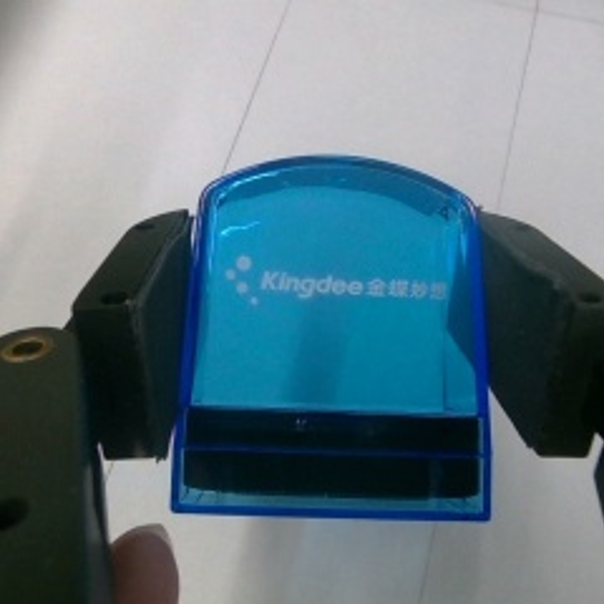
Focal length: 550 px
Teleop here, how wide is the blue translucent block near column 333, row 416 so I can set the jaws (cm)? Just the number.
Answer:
5.2
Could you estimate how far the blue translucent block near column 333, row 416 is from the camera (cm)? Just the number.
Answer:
9.2
